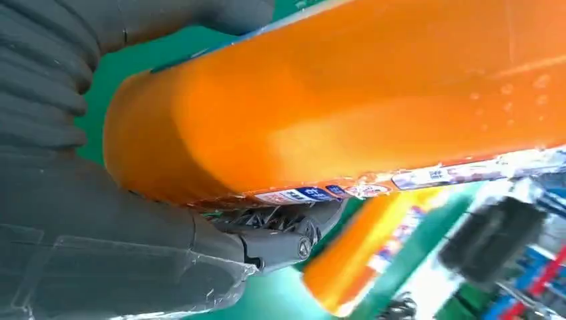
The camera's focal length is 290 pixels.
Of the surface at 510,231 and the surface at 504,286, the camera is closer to the surface at 510,231.
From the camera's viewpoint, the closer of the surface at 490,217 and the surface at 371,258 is the surface at 371,258.
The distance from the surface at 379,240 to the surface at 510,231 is 23 in.
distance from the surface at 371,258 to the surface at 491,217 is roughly 19 in
